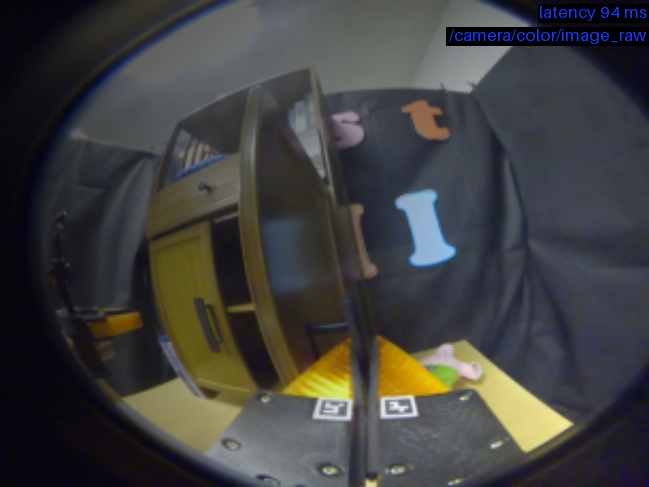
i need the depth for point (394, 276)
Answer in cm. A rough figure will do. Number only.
71
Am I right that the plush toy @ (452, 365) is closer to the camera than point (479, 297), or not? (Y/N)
Y
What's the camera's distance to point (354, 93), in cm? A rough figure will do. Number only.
85
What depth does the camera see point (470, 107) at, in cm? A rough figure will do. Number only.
70
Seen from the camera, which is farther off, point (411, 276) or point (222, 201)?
point (411, 276)
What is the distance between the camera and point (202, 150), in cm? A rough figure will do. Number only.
78
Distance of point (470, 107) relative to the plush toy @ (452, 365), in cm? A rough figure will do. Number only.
125
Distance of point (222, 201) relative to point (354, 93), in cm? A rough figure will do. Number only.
94
